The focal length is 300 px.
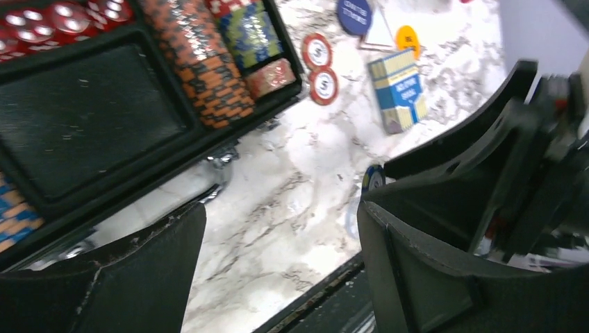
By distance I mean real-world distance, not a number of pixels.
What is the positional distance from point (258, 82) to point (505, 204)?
170mm

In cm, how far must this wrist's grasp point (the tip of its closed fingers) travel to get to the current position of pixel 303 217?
15.2

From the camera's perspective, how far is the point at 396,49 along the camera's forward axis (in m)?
0.383

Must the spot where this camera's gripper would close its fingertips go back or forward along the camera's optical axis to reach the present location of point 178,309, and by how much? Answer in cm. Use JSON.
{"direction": "back", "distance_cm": 3.6}

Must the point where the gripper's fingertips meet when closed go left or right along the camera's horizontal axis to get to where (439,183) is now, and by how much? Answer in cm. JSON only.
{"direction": "right", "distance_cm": 9.0}

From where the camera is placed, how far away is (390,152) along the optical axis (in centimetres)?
38.1

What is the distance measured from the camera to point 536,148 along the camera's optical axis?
12.7 centimetres

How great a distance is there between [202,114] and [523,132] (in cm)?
17.8

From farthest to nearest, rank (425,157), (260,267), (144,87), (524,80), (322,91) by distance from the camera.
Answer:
(322,91), (260,267), (425,157), (144,87), (524,80)

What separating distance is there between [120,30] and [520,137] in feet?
0.728

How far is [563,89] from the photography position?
0.144 meters

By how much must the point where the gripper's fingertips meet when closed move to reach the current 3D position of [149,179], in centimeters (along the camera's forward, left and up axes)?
(3.0, 8.1, 1.3)

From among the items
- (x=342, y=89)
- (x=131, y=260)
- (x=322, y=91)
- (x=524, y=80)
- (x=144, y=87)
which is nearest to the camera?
(x=131, y=260)

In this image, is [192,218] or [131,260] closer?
[131,260]

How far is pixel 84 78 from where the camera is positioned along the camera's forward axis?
183 mm

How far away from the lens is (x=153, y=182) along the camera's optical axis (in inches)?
7.15

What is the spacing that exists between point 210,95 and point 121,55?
0.064 m

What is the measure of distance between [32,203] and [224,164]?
106 mm

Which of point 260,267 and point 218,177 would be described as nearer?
point 218,177

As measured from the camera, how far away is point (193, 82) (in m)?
0.193

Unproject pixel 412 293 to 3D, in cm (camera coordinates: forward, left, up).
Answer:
(8.3, -3.2, -3.4)

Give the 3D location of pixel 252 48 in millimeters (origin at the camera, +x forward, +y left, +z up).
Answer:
(212, 32, 86)

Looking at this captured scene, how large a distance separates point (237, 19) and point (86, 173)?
13.9cm

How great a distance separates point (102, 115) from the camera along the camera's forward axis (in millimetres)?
189

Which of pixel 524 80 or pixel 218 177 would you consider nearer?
pixel 524 80

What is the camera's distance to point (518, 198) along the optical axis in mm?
145

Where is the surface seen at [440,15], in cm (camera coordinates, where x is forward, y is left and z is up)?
(45.0, -21.7, 23.3)
